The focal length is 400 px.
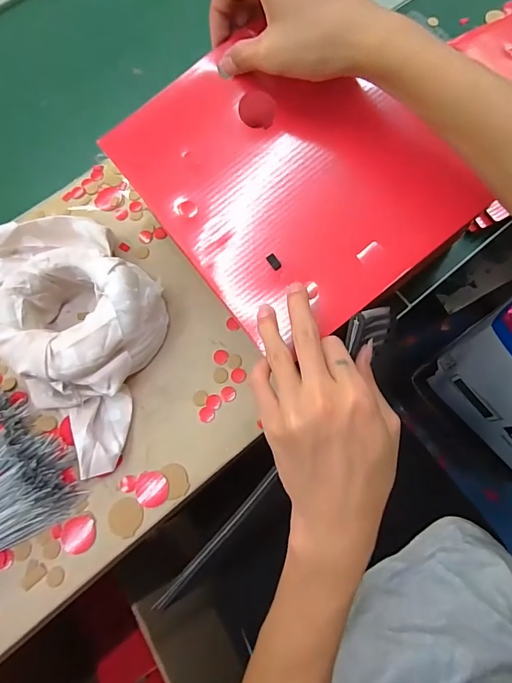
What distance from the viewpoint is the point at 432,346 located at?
3.610 feet

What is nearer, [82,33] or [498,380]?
[498,380]

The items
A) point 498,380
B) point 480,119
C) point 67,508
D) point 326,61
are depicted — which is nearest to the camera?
point 480,119

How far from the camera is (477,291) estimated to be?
3.190 feet

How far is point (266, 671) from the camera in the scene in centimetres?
27.5

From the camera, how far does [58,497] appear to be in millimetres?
360

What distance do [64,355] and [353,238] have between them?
0.850 ft

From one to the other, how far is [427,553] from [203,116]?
0.480 m

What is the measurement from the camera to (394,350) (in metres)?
1.071

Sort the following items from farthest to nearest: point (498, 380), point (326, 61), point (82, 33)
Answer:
point (82, 33)
point (498, 380)
point (326, 61)

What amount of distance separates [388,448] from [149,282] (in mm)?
255

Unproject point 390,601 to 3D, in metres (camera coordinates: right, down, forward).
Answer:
(0.141, 0.258, 0.419)

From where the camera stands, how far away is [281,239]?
0.351 meters

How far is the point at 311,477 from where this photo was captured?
0.795 ft

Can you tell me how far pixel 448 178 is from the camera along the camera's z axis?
11.45 inches

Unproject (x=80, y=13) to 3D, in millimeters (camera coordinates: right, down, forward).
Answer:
(-269, -515, 608)

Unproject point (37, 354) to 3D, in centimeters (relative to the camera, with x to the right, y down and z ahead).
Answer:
(-17.0, 0.6, 33.9)

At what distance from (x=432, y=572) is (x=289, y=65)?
1.556 ft

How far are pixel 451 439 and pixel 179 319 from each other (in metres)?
0.869

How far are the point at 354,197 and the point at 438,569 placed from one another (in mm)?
380

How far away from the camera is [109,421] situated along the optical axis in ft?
1.242

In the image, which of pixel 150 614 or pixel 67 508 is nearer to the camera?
pixel 67 508

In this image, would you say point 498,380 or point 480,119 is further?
point 498,380
